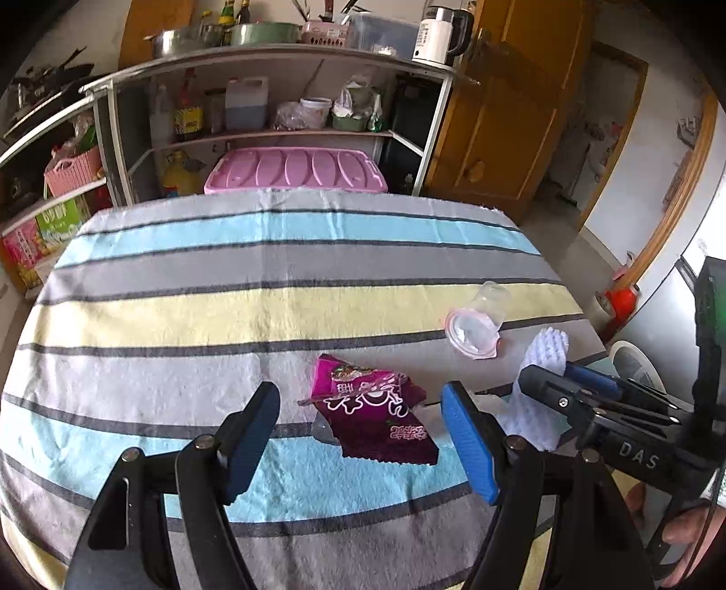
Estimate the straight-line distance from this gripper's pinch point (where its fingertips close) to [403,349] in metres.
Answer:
0.056

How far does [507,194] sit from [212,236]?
4.897 ft

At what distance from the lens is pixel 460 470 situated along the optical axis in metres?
0.130

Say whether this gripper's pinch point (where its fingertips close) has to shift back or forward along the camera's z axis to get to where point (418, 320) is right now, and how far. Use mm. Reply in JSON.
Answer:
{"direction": "forward", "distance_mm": 66}

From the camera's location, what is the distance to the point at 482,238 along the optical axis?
0.953 feet

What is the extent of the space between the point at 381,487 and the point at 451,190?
126.4cm

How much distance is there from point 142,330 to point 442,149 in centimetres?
115.7

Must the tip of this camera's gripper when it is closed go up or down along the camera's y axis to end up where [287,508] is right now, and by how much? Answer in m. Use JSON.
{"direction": "down", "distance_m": 0.058}

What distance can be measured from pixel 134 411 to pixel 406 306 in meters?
0.196

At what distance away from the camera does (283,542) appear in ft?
0.308

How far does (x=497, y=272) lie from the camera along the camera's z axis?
9.94 inches

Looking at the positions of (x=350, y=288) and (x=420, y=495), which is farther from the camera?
(x=350, y=288)

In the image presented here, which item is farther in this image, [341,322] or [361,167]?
[361,167]

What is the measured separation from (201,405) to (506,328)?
22.3 cm

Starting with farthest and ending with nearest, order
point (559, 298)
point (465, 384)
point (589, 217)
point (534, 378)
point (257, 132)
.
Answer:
point (589, 217)
point (257, 132)
point (559, 298)
point (465, 384)
point (534, 378)

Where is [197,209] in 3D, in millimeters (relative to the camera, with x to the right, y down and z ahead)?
(-168, -107, 241)

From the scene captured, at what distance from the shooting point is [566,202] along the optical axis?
8.266ft

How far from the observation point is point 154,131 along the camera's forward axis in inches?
24.45

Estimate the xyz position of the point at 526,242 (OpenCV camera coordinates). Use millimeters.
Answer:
(224, -93, 317)

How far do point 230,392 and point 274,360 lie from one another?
3.3cm

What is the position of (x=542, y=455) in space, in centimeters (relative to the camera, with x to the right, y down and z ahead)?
(5.7, 4.4, 6.4)

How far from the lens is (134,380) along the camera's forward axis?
0.414ft

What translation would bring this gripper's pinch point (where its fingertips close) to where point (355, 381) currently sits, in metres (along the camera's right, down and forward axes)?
(-0.001, -0.005, -0.010)

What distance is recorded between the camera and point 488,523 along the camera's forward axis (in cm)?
10.9

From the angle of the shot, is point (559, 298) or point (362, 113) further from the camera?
point (362, 113)

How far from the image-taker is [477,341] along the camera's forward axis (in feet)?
0.623

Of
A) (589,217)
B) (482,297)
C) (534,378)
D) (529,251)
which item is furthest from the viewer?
(589,217)
